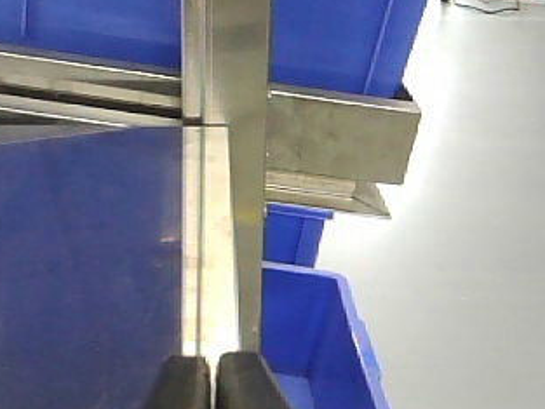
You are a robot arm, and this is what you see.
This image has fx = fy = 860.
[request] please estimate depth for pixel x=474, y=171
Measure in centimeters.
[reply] 257.4 cm
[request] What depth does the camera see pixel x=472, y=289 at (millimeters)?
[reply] 1977 mm
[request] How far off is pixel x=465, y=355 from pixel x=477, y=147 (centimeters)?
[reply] 113.9 cm
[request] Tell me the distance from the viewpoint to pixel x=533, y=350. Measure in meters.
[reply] 1.776 m
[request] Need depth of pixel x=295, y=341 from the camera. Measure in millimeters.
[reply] 1284 mm
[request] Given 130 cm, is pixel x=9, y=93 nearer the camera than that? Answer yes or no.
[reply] Yes
